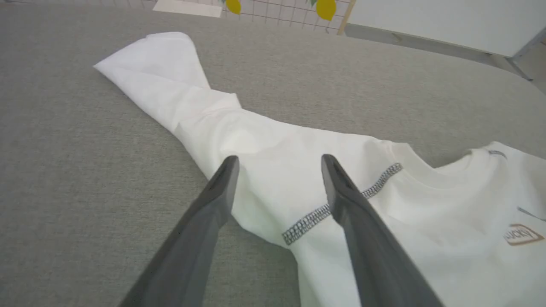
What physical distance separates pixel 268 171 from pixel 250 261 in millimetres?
68

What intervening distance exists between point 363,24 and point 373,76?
92.7 centimetres

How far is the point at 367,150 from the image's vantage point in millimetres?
211

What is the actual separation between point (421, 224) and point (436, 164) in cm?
9.5

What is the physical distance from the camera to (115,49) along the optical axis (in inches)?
9.42

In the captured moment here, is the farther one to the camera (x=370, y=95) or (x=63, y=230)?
(x=370, y=95)

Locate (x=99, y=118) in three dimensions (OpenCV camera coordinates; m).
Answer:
(-0.160, -0.026, 0.188)

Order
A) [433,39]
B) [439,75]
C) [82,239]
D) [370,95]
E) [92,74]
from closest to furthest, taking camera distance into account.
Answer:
[82,239] < [92,74] < [370,95] < [439,75] < [433,39]

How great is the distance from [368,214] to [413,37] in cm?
137.7

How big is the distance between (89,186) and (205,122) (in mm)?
102

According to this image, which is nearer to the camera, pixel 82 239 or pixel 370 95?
pixel 82 239

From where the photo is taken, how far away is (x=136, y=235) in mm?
147

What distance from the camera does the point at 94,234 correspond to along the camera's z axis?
0.142m

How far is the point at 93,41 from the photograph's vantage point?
24.4 centimetres

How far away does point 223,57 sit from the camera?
0.851ft

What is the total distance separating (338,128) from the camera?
226 millimetres

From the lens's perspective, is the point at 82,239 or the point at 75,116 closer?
the point at 82,239

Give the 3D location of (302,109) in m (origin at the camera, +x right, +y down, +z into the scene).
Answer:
(0.033, -0.041, 0.232)

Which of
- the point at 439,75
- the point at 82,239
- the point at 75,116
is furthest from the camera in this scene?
the point at 439,75

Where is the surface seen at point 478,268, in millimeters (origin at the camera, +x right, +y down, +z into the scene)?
(167, 100, 158)

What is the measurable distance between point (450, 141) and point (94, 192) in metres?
0.370

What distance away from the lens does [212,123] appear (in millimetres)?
183

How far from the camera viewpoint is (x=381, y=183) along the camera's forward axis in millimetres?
186
